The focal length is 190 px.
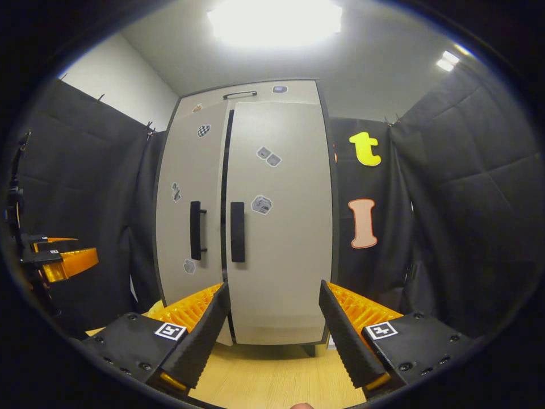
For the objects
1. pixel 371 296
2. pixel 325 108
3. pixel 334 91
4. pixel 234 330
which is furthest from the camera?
pixel 334 91

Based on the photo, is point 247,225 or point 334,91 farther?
point 334,91

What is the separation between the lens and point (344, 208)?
3.360 feet

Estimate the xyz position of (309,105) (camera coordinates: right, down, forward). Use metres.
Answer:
(0.109, -0.336, 0.460)

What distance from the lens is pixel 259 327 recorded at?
0.385 meters

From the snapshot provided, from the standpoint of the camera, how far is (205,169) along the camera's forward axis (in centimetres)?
44.9

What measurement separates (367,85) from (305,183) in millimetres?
1595

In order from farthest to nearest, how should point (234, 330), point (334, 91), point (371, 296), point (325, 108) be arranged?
point (334, 91) → point (371, 296) → point (325, 108) → point (234, 330)

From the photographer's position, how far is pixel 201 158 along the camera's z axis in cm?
45.6

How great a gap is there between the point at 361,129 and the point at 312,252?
3.778 ft

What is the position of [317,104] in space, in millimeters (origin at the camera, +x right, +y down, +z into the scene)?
(135, -350, 468)

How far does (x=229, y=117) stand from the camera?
467mm

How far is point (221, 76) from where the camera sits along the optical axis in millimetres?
1391

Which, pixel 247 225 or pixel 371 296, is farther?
pixel 371 296

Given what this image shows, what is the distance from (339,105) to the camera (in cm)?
120.8

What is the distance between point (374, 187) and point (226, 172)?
3.125ft

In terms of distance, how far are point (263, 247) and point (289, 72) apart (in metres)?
1.869

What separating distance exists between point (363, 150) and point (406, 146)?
0.311 m

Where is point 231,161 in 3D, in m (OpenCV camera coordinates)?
(-0.105, -0.125, 0.443)

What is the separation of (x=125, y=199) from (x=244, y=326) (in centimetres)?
104.3

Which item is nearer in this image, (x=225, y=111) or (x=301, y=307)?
(x=301, y=307)

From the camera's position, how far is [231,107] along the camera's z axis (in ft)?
1.573

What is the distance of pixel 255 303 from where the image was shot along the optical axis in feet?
1.298
